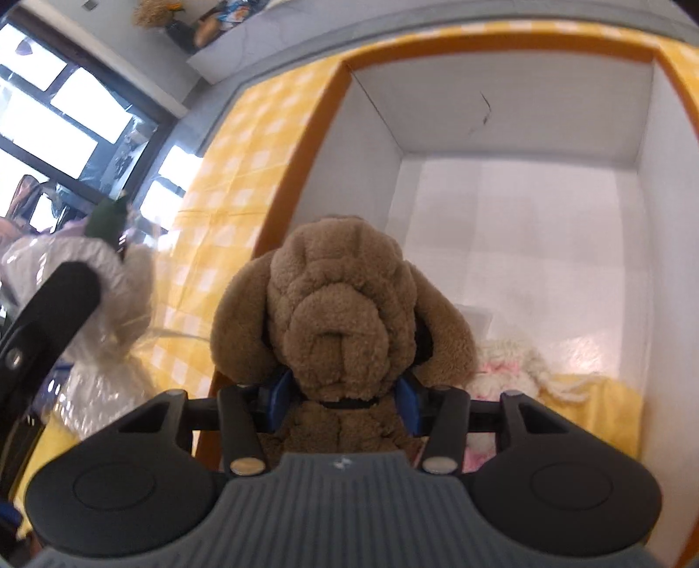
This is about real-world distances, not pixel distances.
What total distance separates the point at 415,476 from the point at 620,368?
0.597 feet

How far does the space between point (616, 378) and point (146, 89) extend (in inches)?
103.29

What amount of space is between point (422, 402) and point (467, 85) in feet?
0.679

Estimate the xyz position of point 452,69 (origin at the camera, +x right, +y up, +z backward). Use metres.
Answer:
(0.071, 0.150, -0.173)

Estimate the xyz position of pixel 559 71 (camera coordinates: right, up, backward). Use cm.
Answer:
(13.2, 13.8, -13.5)

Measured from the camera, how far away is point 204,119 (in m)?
1.682

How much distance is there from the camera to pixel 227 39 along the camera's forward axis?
1450 millimetres

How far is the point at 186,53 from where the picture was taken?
1.599 metres

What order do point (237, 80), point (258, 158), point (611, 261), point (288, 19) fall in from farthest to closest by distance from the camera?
1. point (237, 80)
2. point (288, 19)
3. point (258, 158)
4. point (611, 261)

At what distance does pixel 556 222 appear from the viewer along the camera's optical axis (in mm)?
196

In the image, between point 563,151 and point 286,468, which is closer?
point 286,468

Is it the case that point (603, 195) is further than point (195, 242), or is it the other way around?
point (195, 242)

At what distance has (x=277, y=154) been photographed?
39.0 cm

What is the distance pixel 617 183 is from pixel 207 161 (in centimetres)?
56.5

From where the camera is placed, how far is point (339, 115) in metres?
0.206

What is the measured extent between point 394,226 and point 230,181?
28.0 centimetres

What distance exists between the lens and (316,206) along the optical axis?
200mm

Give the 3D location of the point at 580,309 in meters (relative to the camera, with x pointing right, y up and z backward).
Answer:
(0.151, -0.010, -0.172)

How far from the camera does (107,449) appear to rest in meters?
0.052

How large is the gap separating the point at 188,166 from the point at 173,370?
1.530 m

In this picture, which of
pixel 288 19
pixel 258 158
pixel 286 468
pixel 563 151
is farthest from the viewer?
pixel 288 19

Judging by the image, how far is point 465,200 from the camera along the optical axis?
236 millimetres

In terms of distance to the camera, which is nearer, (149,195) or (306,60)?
(306,60)
